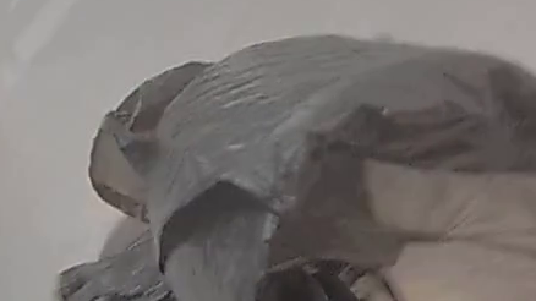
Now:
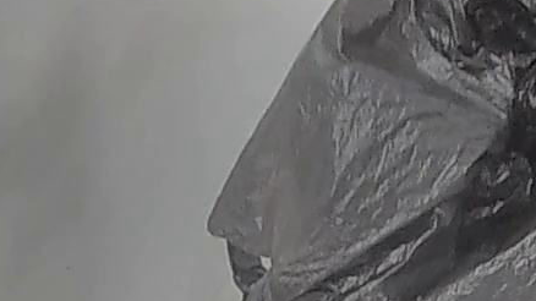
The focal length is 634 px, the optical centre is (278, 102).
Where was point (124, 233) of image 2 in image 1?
out of view
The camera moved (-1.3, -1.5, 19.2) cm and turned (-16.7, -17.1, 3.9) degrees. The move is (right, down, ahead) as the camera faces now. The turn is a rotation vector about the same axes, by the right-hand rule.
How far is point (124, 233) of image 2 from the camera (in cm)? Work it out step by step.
Match in image 1: out of view, so can't triangulate
Depth ≈ 48.1 cm
